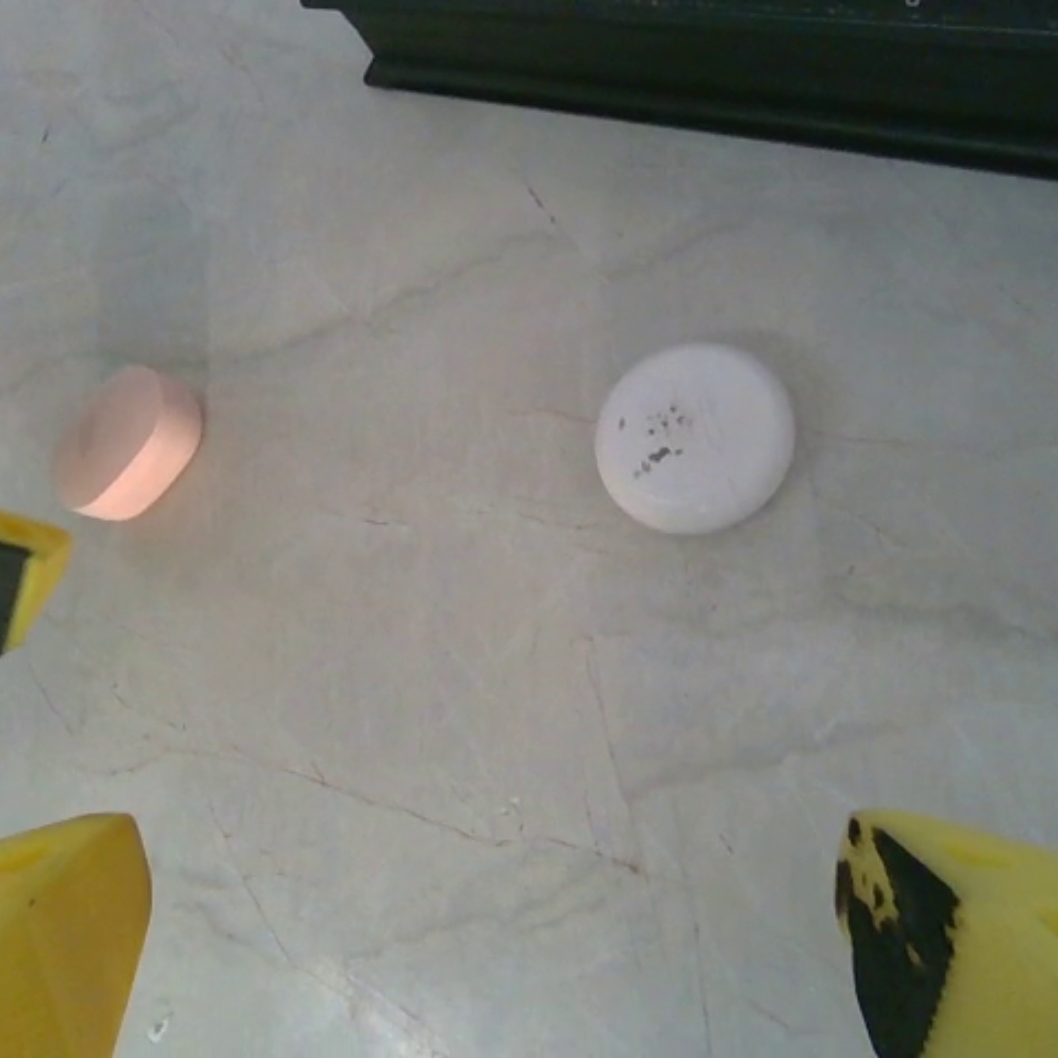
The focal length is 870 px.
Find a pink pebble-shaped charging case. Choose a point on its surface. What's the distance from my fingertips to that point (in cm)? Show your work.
Where the fingertips would meet: pixel (490, 858), depth ≈ 9.3 cm
Pink pebble-shaped charging case: pixel (131, 441), depth ≈ 30.0 cm
Ahead = object depth − fingertip depth = 30.0 − 9.3 = 20.7 cm
Right of the fingertips ≈ -12.1 cm
Down from the fingertips ≈ -6.6 cm
Straight-line distance = √(ahead² + right² + down²) = √(20.7² + (-12.1)² + (-6.6)²) = 24.9 cm
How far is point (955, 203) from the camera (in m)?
0.216
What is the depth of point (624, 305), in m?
0.252
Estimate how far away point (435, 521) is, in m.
0.263
